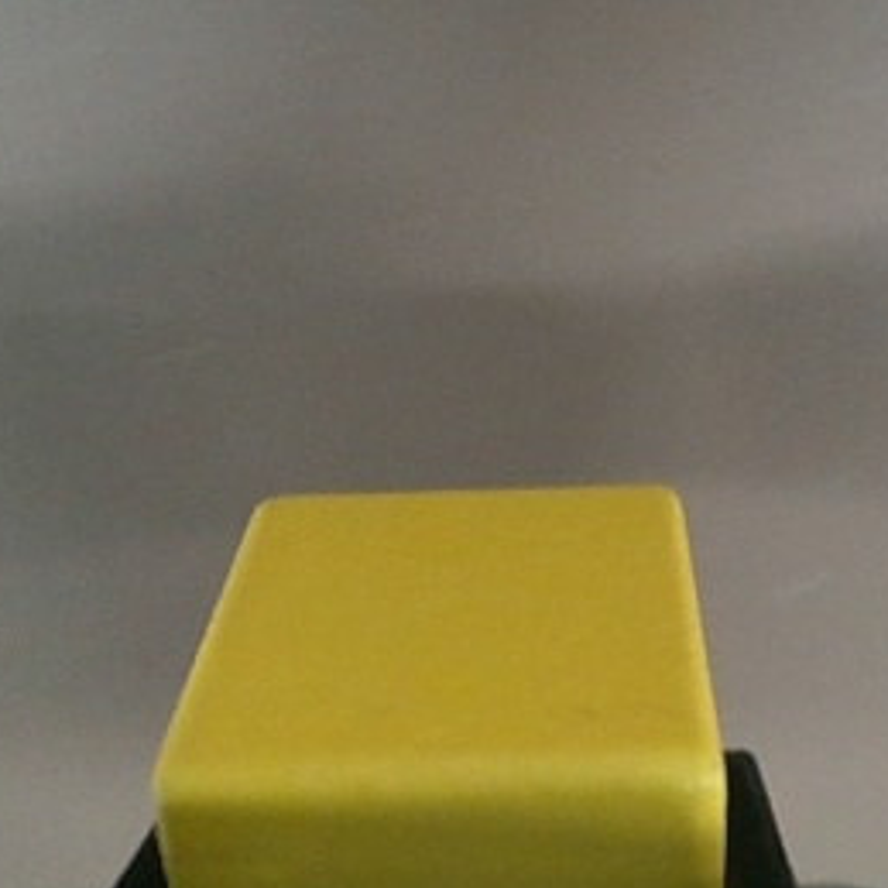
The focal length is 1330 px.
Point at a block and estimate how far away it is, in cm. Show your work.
Position in the image: (440, 780)
Edges: (159, 817), (721, 817)
Size in pixels = 721 - 159 = 562 px
True size: about 4.9 cm
Distance = focal length * true size / size in pixels = 1330 * 4.9 / 562 = 11.6 cm
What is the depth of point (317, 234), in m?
0.23
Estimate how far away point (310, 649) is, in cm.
12.9
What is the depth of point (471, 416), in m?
0.24
